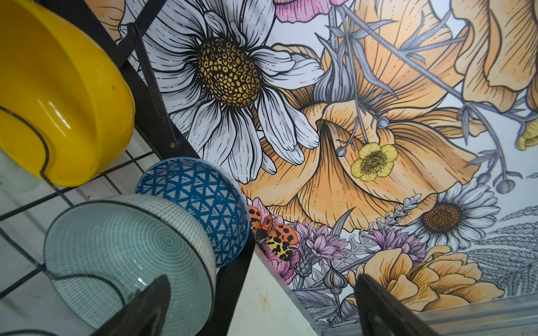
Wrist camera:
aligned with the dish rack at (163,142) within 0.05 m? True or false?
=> False.
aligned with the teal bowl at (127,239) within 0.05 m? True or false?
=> False.
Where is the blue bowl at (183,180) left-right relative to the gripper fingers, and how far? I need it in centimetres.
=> 9.0 cm left.
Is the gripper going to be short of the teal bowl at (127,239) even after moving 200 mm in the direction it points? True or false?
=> False.
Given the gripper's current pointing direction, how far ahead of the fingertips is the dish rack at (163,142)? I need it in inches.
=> 6.4 in.
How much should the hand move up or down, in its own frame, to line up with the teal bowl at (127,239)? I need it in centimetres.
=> 3.2 cm down.
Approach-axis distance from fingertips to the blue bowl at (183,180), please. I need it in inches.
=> 5.2 in.
